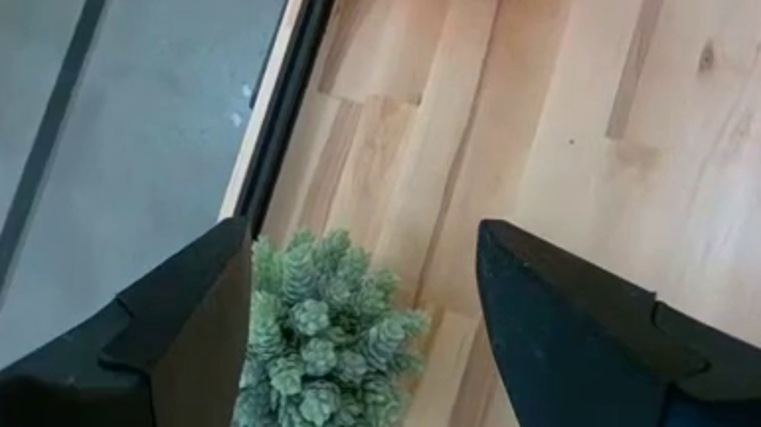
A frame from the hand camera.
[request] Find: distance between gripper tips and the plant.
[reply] approximately 26.6 cm
